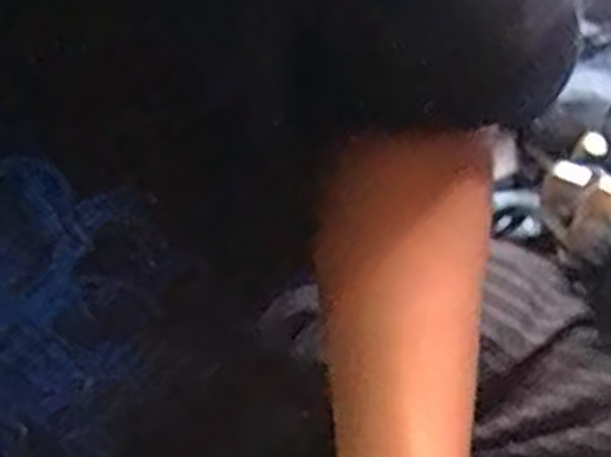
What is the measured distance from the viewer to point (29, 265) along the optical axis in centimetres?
29.7

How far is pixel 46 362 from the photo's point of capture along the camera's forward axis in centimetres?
32.9

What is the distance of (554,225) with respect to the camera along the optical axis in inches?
22.32

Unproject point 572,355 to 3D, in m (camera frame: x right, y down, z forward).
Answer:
(0.136, 0.065, 0.521)

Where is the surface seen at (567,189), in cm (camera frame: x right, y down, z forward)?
(14.8, -2.3, 58.4)

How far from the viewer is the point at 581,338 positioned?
524 mm

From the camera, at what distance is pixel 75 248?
0.29 m

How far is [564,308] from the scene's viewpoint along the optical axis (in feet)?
1.75

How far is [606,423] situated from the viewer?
1.668 feet

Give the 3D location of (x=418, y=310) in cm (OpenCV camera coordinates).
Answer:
(3.7, 2.6, 33.7)

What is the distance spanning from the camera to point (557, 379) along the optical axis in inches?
20.42

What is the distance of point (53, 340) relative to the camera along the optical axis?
0.32 meters
